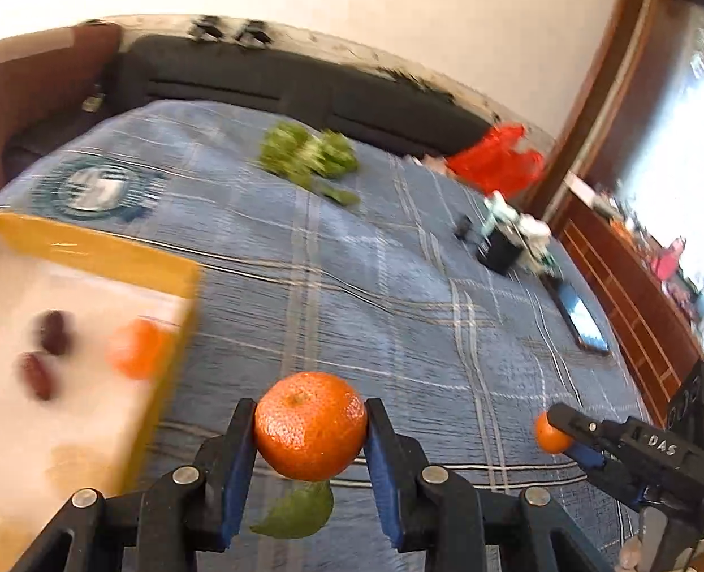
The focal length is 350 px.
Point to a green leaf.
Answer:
(298, 511)

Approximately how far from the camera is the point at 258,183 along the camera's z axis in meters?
0.384

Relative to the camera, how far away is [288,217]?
0.356 m

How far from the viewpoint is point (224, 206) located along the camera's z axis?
1.076ft

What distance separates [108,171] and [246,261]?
21.8cm

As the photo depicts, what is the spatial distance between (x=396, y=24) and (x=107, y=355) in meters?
1.740

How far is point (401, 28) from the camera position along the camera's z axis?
1.302m

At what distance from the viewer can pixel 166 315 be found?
0.211 meters

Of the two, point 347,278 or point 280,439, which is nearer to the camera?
point 280,439

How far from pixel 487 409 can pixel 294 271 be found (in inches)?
7.83

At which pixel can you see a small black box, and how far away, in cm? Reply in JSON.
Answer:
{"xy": [502, 251], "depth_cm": 42.8}

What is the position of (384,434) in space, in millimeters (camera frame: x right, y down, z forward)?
(10, 41, 92)

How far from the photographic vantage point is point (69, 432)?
12.7 cm

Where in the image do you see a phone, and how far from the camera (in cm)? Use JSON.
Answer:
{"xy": [584, 322], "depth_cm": 42.7}

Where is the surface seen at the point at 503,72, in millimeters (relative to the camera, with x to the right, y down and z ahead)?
(806, -1101, 1420)

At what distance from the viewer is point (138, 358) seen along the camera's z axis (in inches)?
6.19

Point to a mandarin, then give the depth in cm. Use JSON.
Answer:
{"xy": [311, 425], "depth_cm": 9.5}

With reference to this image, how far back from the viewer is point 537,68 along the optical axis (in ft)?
4.530

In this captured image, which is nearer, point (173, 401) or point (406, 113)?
point (173, 401)

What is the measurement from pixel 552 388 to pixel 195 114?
637mm

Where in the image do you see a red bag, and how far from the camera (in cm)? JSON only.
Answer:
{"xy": [490, 156], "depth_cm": 111.4}

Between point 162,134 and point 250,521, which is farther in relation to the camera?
point 162,134

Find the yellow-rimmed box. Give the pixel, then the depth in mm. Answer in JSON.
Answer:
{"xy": [86, 254], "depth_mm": 196}
